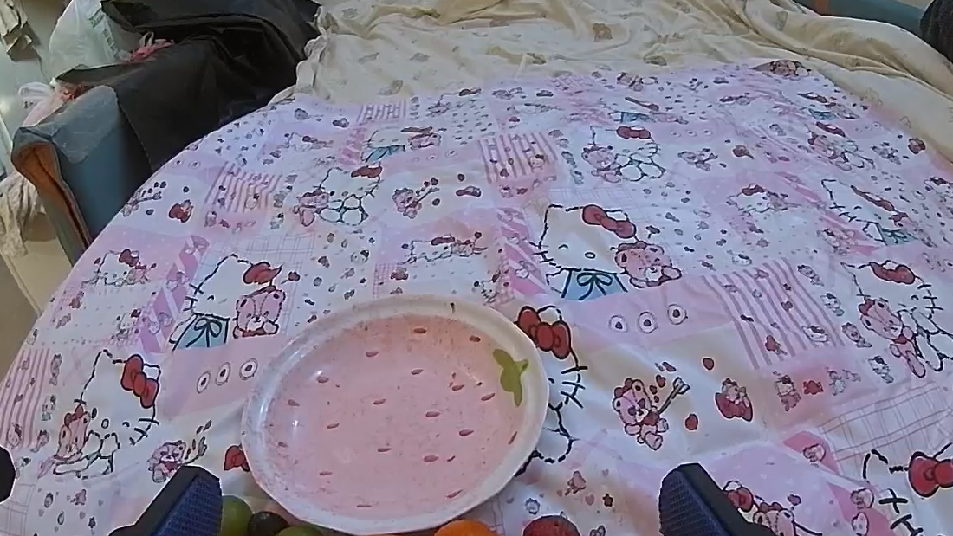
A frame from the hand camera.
I need the width of the pink strawberry-print plate. Measure in millimetres. Return JSON.
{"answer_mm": 197}
What's the camera depth reading for the pink strawberry-print plate? Measure in millimetres. Return JSON.
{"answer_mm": 306}
Which is the far one, the cream sheet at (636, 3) or the bedspread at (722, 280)? Return JSON.
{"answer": "cream sheet"}
